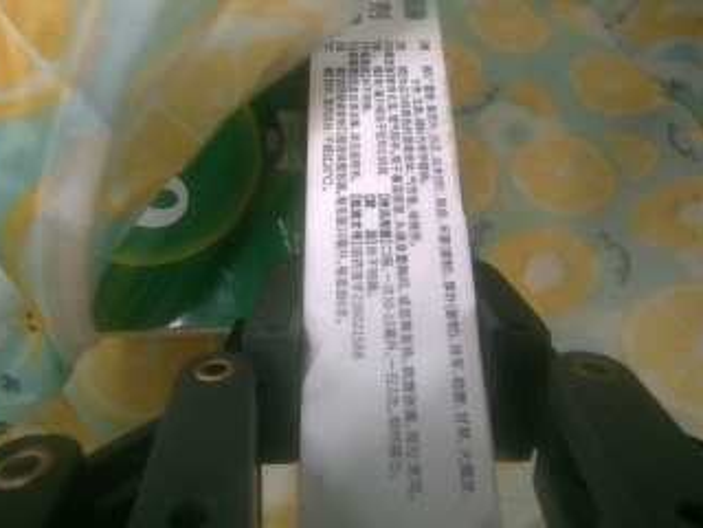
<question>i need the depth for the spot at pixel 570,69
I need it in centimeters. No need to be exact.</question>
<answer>Its depth is about 27 centimeters.</answer>
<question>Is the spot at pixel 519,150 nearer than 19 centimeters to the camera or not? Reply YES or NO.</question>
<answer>NO</answer>
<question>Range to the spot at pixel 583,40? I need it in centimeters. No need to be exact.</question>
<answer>It's roughly 28 centimeters from the lens.</answer>
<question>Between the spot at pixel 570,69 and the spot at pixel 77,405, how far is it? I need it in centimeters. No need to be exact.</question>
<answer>29 centimeters or so.</answer>
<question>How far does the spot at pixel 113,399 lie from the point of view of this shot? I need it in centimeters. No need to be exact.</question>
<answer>About 16 centimeters from the camera.</answer>
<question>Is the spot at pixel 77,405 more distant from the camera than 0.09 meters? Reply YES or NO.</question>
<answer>YES</answer>
